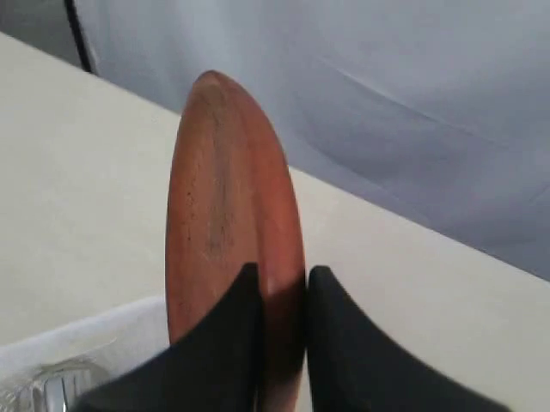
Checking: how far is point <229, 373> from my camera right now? Roughly 2.5 in from the viewpoint.
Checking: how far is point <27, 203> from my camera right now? Roughly 18.1 in from the viewpoint.
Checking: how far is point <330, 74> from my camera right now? Roughly 30.5 in from the viewpoint.
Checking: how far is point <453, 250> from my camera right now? Roughly 18.2 in from the viewpoint.
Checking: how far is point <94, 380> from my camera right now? Roughly 14.2 in from the viewpoint.
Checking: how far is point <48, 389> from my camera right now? Roughly 13.9 in from the viewpoint.
